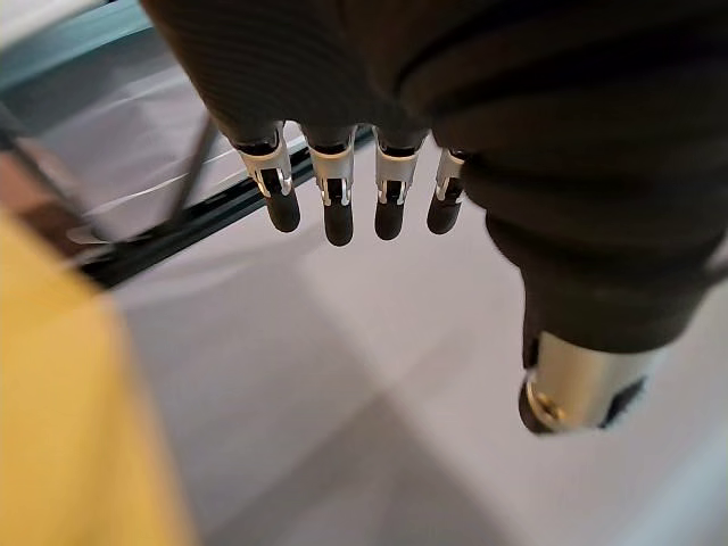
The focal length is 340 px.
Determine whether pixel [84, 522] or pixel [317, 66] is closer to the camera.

Pixel [317, 66] is closer.

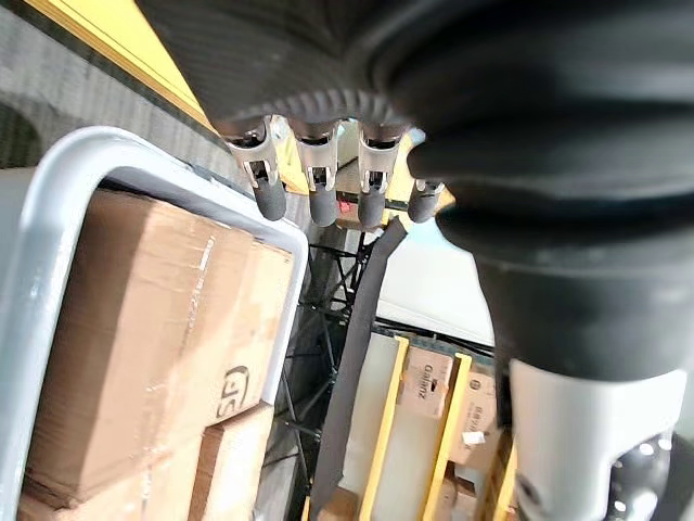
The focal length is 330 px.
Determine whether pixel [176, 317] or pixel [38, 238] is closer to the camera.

Pixel [38, 238] is closer.

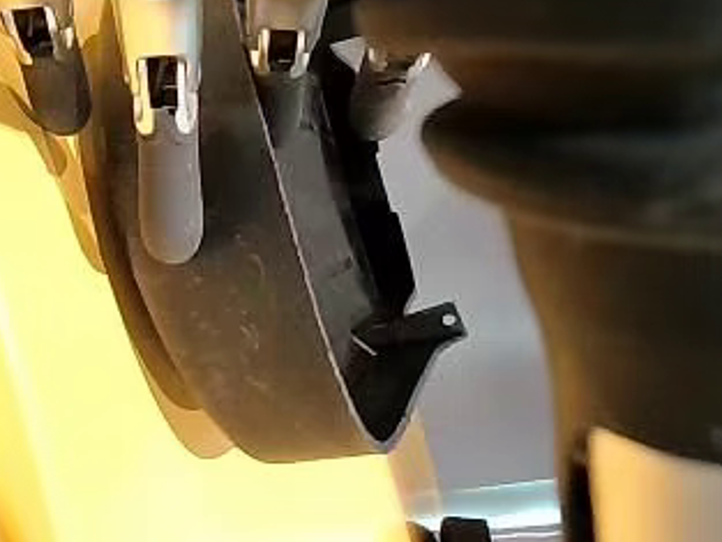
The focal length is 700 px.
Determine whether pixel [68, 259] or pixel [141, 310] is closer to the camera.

Pixel [68, 259] is closer.

